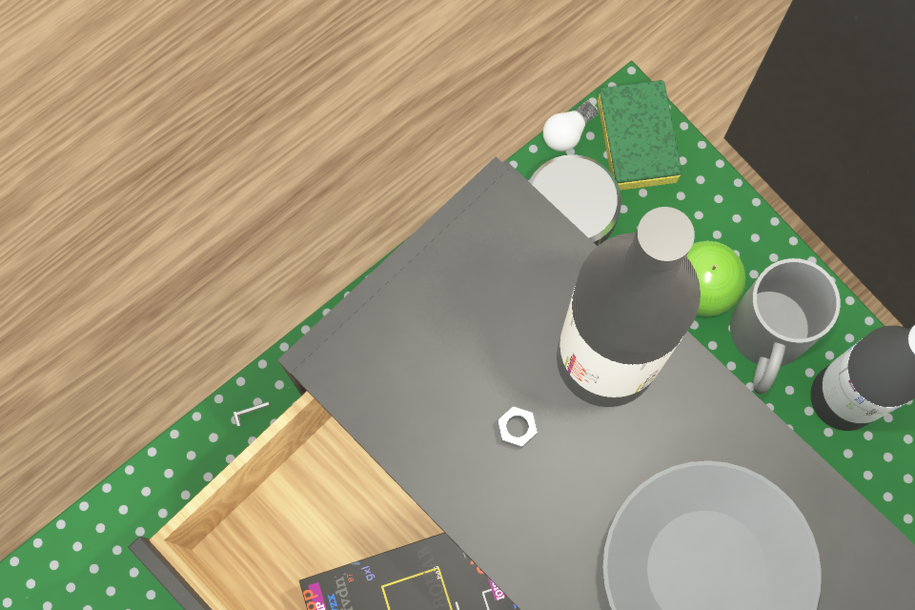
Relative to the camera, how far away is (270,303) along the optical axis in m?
1.873

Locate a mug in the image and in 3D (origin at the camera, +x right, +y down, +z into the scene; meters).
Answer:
(788, 311), at (0.292, 0.005, 1.139)

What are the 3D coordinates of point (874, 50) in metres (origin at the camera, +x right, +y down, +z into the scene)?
(0.468, -0.286, 1.448)

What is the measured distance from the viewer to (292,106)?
195.1 cm

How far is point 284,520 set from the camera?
3.553ft

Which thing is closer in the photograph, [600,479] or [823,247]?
[600,479]

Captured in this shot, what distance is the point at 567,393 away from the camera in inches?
37.92

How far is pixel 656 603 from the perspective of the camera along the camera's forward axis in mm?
919

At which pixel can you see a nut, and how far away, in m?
[523,416], 0.945 m

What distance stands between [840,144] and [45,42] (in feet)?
3.894

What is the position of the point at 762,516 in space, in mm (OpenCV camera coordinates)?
(219, 152, 928)

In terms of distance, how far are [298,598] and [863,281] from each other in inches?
43.68

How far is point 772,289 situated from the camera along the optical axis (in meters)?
1.136

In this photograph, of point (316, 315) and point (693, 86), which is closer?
point (316, 315)

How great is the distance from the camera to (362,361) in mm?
971

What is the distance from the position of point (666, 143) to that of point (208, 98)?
99.3 centimetres

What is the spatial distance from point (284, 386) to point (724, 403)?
0.389 m

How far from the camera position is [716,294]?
42.98 inches

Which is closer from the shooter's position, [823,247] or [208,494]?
[208,494]
